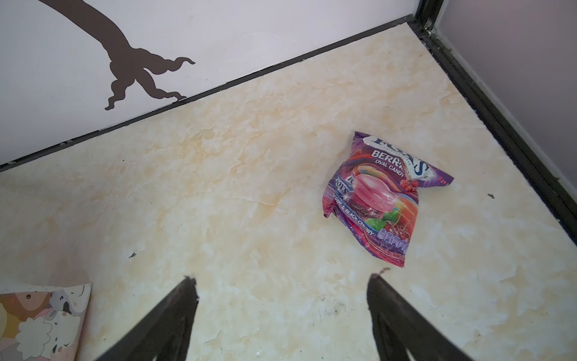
### In this picture, how far from the camera is the surface at 305,211?
a: 29.9 cm
b: 43.7 cm
a: 29.9 cm

### Out of the surface at 205,328 and the surface at 186,27, which one is the farther away?
a: the surface at 205,328
b: the surface at 186,27
b: the surface at 186,27

### Do you think the surface at 192,91 or the surface at 302,109 is closer to the camera?
a: the surface at 192,91
b: the surface at 302,109
b: the surface at 302,109

### depth from camera for the surface at 475,108
a: 31.2 cm
b: 16.5 cm
c: 8.7 cm
a: 31.2 cm

